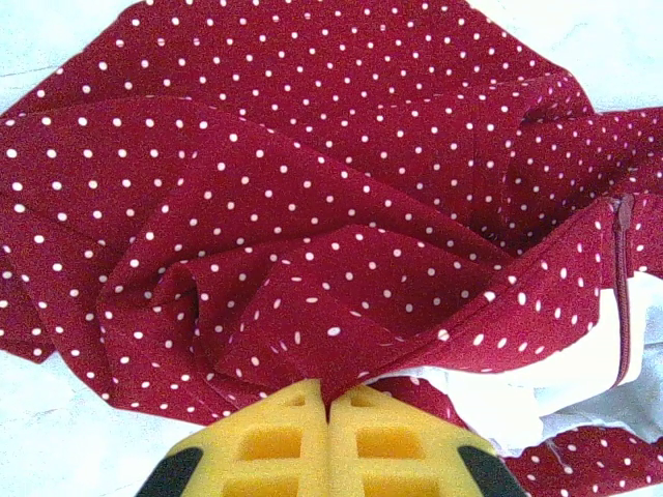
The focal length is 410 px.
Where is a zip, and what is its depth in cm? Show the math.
Location: (623, 204)
Edges: (623, 195), (623, 377)
Size in pixels = 377 − 195 = 182 px
Actual size ≈ 7.1 cm
Depth = focal length × actual size ÷ size in pixels = 410 × 7.1 ÷ 182 = 16.0 cm
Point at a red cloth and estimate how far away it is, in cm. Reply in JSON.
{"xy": [263, 196], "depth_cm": 17.9}
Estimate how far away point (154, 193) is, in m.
0.175
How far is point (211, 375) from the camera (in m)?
0.167
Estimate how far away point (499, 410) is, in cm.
13.1
